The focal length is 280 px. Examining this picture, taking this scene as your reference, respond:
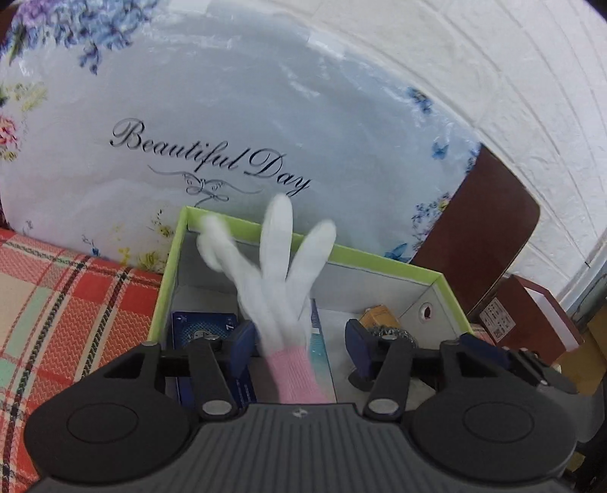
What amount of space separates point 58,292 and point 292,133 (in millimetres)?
246

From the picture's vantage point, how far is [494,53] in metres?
0.18

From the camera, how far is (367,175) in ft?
0.77

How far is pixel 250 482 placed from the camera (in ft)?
0.12

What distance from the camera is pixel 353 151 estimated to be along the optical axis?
22.0cm

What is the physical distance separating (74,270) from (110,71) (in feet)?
0.60

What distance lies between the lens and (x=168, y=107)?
0.17 meters

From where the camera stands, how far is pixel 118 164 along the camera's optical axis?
0.19 metres

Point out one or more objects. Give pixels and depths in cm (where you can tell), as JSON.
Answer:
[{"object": "white brick wall", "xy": [493, 57], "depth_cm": 18.4}, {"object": "white glove", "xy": [273, 281]}, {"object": "red plaid cover", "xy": [57, 303]}, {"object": "big plastic-wrapped floral package", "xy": [228, 114], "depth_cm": 18.5}, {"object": "dark blue packet", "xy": [201, 330]}, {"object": "brown box", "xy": [531, 315], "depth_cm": 34.1}]

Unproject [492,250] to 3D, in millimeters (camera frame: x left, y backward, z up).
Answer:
(-273, -331, 9)

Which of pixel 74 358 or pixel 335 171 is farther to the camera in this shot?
pixel 335 171

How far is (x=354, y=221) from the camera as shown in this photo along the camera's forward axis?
0.26 metres

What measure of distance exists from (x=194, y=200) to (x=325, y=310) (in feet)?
0.57

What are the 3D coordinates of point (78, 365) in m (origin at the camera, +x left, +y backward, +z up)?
(0.165, -0.151, -0.082)

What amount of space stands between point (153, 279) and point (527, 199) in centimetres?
46.7

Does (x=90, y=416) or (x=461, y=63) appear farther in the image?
(x=461, y=63)

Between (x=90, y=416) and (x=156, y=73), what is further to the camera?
(x=156, y=73)

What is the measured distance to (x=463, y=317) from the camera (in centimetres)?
25.1
